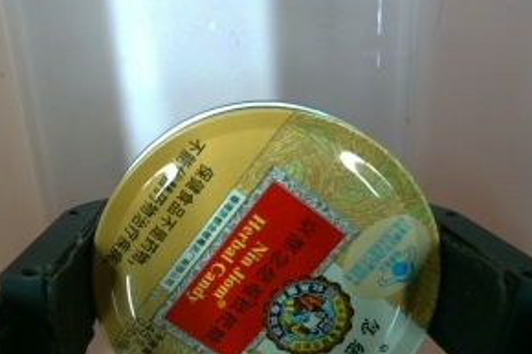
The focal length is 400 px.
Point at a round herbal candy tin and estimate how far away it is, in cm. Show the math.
Position in the image: (266, 252)
Endpoints: (94, 259), (437, 259)
Size in pixels = 437 - 94 = 343 px
True size ≈ 6.1 cm
Distance from the camera = focal length · true size / size in pixels = 400 · 6.1 / 343 = 7.1 cm
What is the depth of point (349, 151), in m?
0.07
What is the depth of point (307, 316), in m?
0.07
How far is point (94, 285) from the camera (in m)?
0.07
